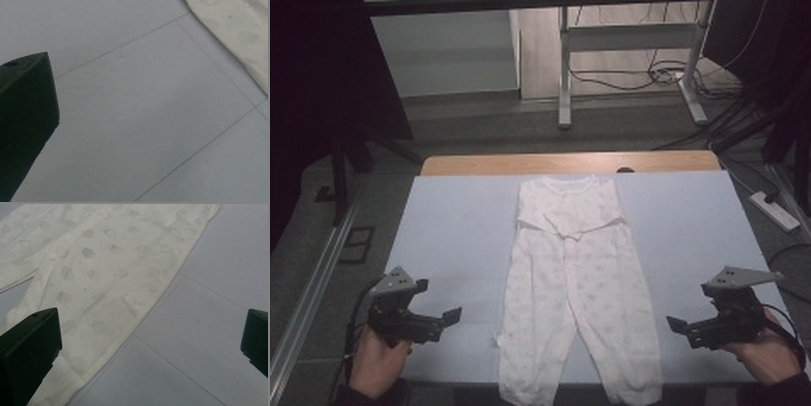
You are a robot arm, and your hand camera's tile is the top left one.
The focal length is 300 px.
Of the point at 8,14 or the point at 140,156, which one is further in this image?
the point at 8,14

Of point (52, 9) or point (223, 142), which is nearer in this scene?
point (223, 142)

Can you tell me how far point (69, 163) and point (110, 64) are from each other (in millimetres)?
71

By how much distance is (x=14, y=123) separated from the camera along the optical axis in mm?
73

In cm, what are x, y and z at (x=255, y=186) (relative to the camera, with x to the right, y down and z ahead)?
(7.3, 5.2, 17.0)

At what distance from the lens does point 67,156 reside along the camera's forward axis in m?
0.179

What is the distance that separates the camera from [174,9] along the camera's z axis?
23.5 centimetres

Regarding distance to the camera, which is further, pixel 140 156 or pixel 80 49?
pixel 80 49

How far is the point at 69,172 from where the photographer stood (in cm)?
17.5

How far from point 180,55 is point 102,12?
2.69 inches

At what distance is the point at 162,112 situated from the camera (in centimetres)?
19.3

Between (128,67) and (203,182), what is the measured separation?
0.091m

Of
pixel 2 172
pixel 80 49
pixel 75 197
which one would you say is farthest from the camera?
pixel 80 49

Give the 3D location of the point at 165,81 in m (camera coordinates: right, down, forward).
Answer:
(0.022, -0.014, 0.203)

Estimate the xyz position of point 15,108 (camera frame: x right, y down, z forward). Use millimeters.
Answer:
(-26, 2, 73)

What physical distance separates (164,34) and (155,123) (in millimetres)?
73

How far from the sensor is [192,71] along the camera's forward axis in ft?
0.681

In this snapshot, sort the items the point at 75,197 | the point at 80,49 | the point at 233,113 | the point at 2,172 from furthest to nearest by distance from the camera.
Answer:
the point at 80,49 > the point at 233,113 > the point at 75,197 > the point at 2,172

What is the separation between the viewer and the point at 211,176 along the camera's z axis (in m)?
0.173

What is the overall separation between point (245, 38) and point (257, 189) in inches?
4.48

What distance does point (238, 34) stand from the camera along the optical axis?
0.221 metres

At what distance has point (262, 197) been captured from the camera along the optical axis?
0.167 metres

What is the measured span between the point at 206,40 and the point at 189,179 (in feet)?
0.352
